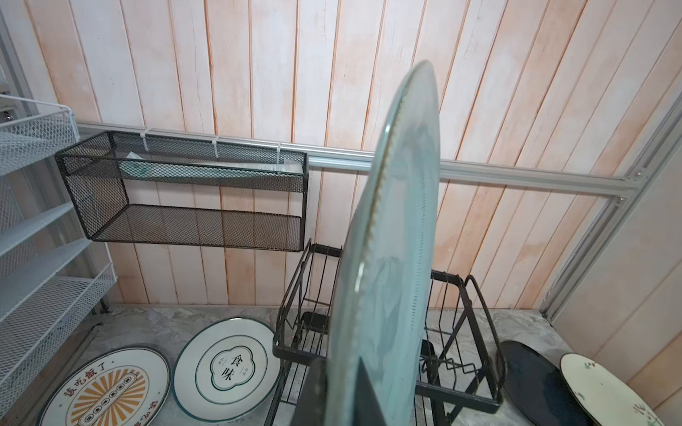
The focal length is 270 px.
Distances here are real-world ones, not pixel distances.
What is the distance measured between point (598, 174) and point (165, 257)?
3.277 ft

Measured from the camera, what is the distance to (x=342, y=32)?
46.1 centimetres

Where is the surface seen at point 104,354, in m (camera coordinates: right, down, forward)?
(-0.447, 0.250, 0.497)

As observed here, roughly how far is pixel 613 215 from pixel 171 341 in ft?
3.418

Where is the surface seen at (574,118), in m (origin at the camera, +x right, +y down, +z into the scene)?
(0.478, -0.181, 0.568)

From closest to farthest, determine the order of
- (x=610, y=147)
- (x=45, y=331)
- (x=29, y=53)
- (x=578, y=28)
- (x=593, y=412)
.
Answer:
(x=45, y=331) → (x=29, y=53) → (x=578, y=28) → (x=593, y=412) → (x=610, y=147)

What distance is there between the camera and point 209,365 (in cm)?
52.5

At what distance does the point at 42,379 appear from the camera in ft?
1.528

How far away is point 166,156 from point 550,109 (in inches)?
28.99

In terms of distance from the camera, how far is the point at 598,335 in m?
0.696

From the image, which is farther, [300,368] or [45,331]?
[300,368]

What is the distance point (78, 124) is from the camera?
17.43 inches

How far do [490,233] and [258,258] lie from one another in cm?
57.2

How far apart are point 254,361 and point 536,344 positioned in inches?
26.91

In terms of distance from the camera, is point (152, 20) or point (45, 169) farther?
point (45, 169)

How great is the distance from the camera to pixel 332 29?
0.458m

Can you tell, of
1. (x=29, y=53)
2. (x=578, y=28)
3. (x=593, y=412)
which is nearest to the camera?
(x=29, y=53)

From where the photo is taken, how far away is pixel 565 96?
0.548 m

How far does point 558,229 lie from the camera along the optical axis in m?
0.699

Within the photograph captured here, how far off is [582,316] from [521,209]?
1.143 feet

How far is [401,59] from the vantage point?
1.612 ft

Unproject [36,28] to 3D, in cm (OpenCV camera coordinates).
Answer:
(-45.0, -25.6, 39.6)

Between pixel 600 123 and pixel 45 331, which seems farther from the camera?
pixel 600 123
